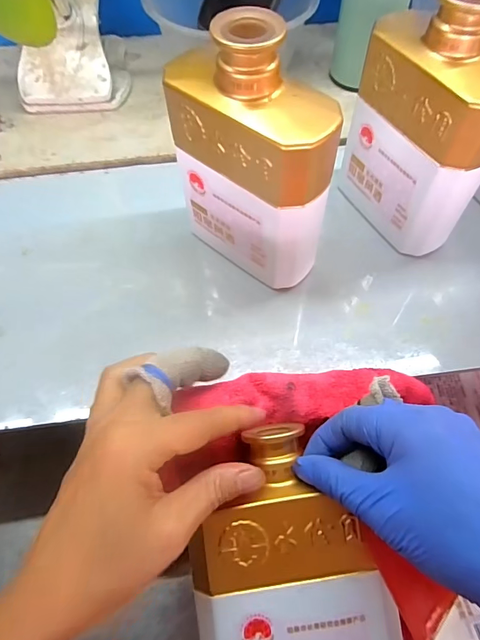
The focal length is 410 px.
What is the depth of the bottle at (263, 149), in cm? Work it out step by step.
Edges: (230, 9), (290, 288)
Actual span ≈ 18.7 cm
Span in the image = √((290 − 230)² + (288 − 9)²) = 285 px
Depth = focal length × actual span ÷ span in the image = 410 × 18.7 ÷ 285 = 26.9 cm
